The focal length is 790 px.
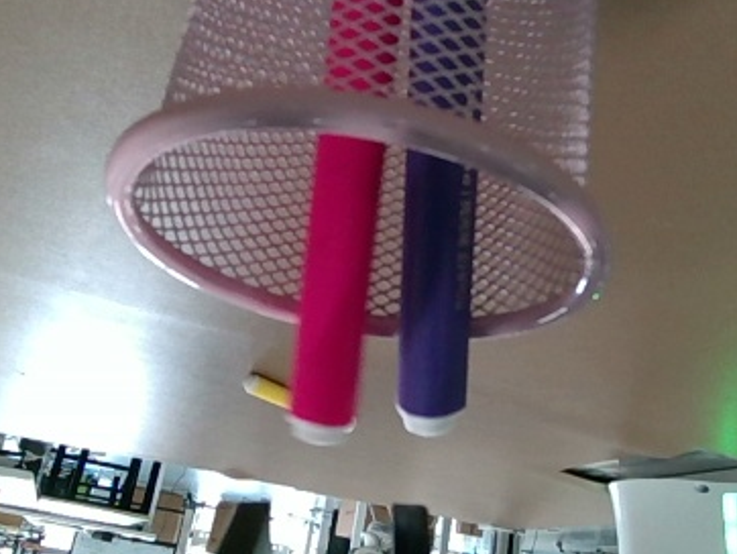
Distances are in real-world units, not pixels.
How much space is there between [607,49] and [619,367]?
28.4cm

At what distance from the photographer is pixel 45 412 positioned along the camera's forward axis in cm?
94.1

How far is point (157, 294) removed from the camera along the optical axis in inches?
18.77

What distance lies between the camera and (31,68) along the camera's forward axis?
27.4cm

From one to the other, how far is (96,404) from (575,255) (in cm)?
77.9

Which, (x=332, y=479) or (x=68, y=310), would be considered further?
(x=332, y=479)

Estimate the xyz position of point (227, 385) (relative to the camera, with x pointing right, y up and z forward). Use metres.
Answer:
(-0.118, -0.091, 0.662)

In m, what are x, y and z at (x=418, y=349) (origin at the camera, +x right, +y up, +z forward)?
(0.010, -0.014, 0.150)

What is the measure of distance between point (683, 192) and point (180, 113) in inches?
8.36

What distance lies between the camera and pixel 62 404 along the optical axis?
0.869 meters

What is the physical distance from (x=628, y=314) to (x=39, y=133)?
277 mm

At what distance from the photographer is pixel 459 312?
0.149 m

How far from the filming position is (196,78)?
0.411 feet

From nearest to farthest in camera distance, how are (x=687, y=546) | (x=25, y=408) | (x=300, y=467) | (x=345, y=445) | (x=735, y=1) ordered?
(x=735, y=1) < (x=687, y=546) < (x=345, y=445) < (x=25, y=408) < (x=300, y=467)

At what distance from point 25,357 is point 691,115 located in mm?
621

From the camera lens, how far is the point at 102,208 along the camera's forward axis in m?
0.372

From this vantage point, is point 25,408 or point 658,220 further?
point 25,408

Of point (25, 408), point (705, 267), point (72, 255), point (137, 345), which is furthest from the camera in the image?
point (25, 408)

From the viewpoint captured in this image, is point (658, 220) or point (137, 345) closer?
point (658, 220)

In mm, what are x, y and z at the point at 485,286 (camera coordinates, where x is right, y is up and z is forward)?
(25, -2, 167)

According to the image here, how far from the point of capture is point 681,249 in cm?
31.3

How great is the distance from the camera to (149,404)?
2.588 feet

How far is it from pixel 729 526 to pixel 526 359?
0.315 meters
